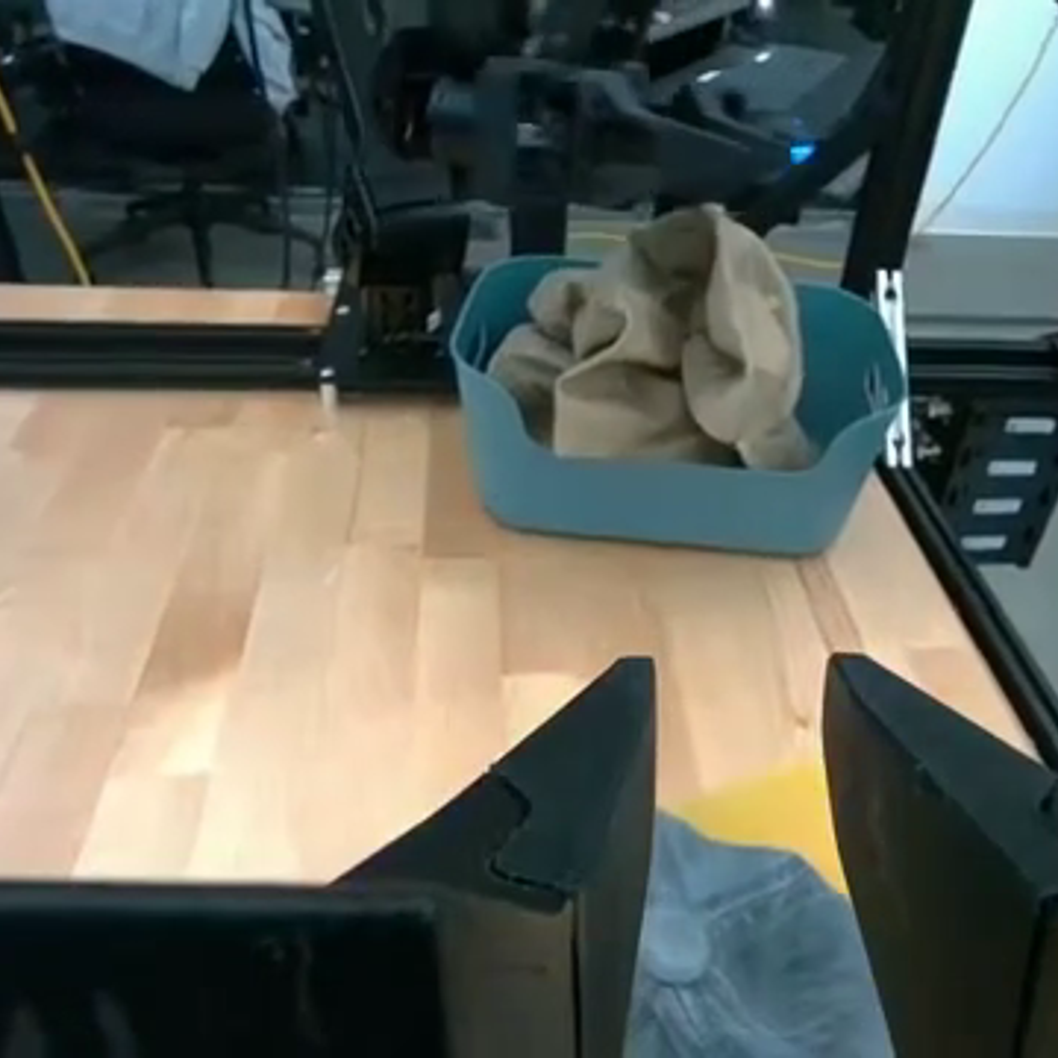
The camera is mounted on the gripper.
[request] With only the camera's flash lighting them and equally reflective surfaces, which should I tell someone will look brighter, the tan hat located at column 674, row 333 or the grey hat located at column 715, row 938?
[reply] the grey hat
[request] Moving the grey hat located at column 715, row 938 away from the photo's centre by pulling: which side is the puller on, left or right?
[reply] right
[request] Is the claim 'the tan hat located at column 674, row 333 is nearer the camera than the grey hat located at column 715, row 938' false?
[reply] yes
